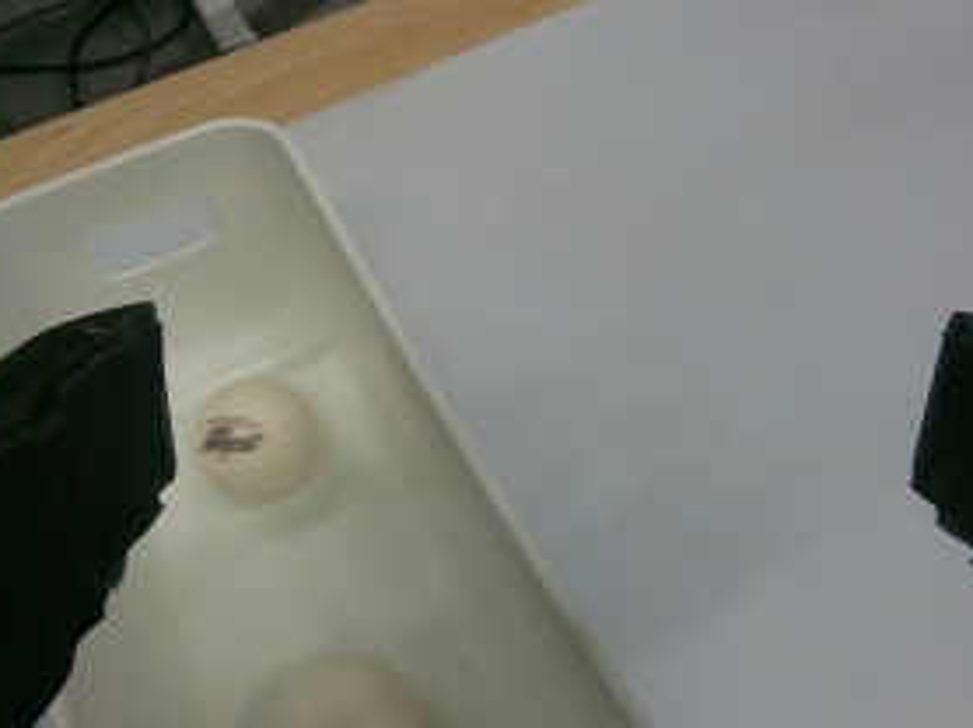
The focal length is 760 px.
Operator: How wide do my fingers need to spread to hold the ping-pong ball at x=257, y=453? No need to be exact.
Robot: 4 cm.
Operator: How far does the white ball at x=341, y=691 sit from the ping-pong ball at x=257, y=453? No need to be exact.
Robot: 8 cm.
